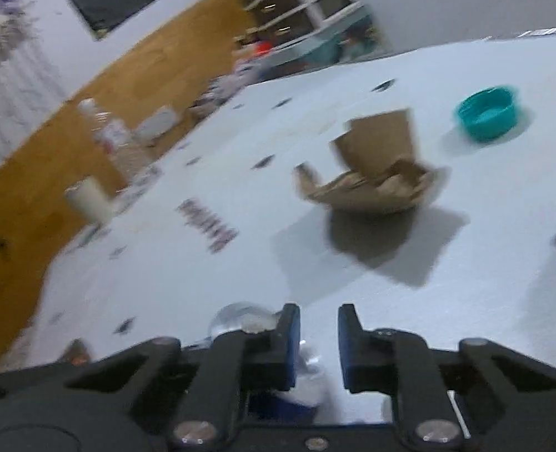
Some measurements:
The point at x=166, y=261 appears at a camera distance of 0.456 m.
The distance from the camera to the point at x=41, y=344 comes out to 0.535 m.
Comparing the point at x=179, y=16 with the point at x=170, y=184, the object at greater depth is the point at x=179, y=16.
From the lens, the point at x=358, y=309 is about 0.218 m away.
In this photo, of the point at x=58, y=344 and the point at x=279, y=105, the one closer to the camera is the point at x=58, y=344.
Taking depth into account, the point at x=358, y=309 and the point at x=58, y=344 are 0.454 m apart.
